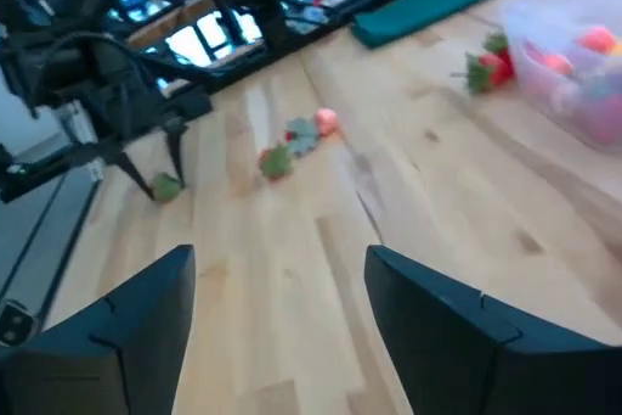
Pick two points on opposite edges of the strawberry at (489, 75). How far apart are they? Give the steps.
True span: about 3.2 cm
Opposite edges: (488, 54), (490, 89)
Span in pixels = sqrt((490 - 488)^2 + (89 - 54)^2) = 35 px
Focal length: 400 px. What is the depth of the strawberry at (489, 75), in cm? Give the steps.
Depth = focal length * true span / span in pixels = 400 * 3.2 / 35 = 36.6 cm
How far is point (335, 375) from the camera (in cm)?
24.6
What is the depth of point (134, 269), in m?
0.430
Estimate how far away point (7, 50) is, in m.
0.397
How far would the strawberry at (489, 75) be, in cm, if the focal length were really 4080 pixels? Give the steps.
Depth = focal length * true span / span in pixels = 4080 * 3.2 / 35 = 373.0 cm
